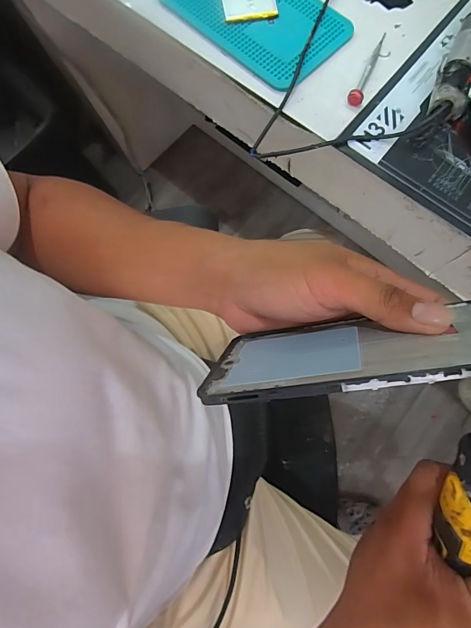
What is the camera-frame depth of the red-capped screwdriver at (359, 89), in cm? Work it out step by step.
Edges: (383, 33), (353, 108)
Physical size across the line of sight ~ 9.4 cm
Size in pixels = sqrt((383 - 353)**2 + (108 - 33)**2) = 81 px
Focal length ~ 370 px
Depth = focal length * physical size / size in pixels = 370 * 9.4 / 81 = 42.9 cm
